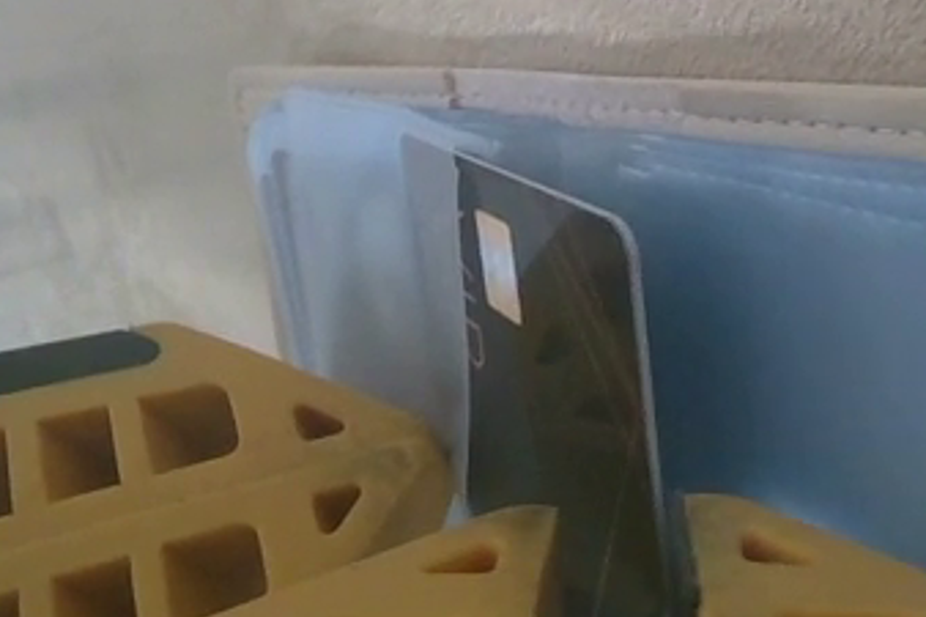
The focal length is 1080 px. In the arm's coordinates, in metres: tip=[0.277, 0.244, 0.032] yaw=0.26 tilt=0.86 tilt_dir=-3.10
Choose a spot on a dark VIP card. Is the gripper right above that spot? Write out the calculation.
Dark VIP card: at (562, 440)
Spot straight below the gripper: (664, 527)
Offset right in the image ≈ -0.016 m
Offset up in the image ≈ 0.001 m
Image right, in the arm's axes = (cos(yaw), sin(yaw)) = (cos(0.26), sin(0.26)) = (0.966, 0.257)
Image up, in the arm's axes = (-sin(yaw), cos(yaw)) = (-0.257, 0.966)
Move = offset right × image right + offset up × image up = -0.016 × (0.966, 0.257) + 0.001 × (-0.257, 0.966) = (-0.016, -0.003) m
Target = tip + move = (0.277, 0.244) + (-0.016, -0.003) = (0.261, 0.241) m
Length of the move = √((-0.016)² + (-0.003)²) = 0.016 m
Lined up (within 0.02 m)? 0.016 < 0.02, so yes
